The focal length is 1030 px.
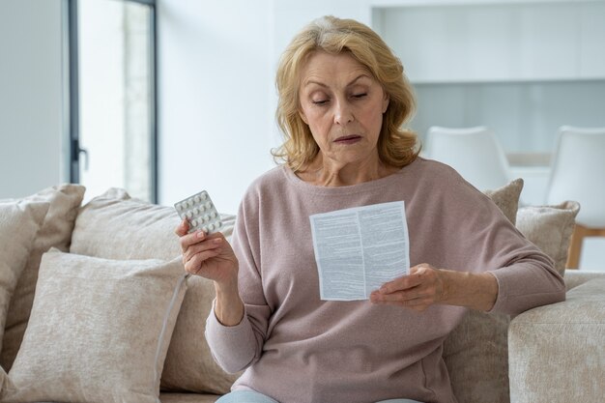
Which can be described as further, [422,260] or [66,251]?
[66,251]

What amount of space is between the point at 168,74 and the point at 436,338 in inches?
218

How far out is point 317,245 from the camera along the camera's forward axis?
183 centimetres

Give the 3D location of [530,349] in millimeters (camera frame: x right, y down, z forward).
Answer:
(372, 242, 1680)

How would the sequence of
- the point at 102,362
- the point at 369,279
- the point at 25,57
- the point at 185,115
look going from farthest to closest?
the point at 185,115 > the point at 25,57 > the point at 102,362 > the point at 369,279

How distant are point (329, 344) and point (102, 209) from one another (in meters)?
0.88

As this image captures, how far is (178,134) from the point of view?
718cm

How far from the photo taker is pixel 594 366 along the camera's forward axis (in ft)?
5.38

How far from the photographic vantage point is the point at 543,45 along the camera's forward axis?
6625mm

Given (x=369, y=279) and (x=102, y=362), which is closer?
(x=369, y=279)

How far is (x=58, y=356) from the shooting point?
7.01 feet

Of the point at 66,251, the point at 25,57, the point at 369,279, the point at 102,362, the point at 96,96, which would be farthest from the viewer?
the point at 96,96

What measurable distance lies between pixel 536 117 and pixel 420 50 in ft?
3.06

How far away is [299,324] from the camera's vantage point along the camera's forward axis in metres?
1.89

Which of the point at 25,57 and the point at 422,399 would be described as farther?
the point at 25,57

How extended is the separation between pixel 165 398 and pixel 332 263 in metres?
0.61

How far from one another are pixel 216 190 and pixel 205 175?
0.14 metres

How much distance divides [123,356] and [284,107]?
0.61 metres

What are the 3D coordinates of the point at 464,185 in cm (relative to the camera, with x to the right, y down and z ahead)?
(30, -3, 190)

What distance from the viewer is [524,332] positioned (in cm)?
169

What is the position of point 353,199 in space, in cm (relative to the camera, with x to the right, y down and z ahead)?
(9, 0, 191)

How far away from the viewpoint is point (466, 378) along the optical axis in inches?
80.4

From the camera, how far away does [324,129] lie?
1.89 meters
